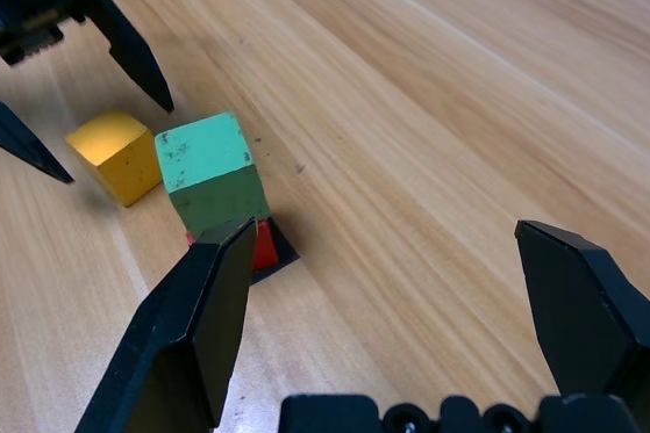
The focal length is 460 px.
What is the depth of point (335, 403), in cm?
6.2
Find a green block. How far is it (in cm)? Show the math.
Position in the image: (208, 168)
Edge pixels: (166, 191), (252, 162)
Size in pixels = sqrt((252 - 166)^2 + (191 - 162)^2) = 91 px
True size ≈ 3.9 cm
Distance = focal length * true size / size in pixels = 460 * 3.9 / 91 = 19.7 cm
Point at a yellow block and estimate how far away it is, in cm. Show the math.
Position in the image: (115, 145)
Edge pixels: (94, 119), (150, 188)
Size in pixels = sqrt((150 - 94)^2 + (188 - 119)^2) = 89 px
True size ≈ 5.5 cm
Distance = focal length * true size / size in pixels = 460 * 5.5 / 89 = 28.4 cm
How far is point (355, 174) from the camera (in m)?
0.301
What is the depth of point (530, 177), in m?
0.291
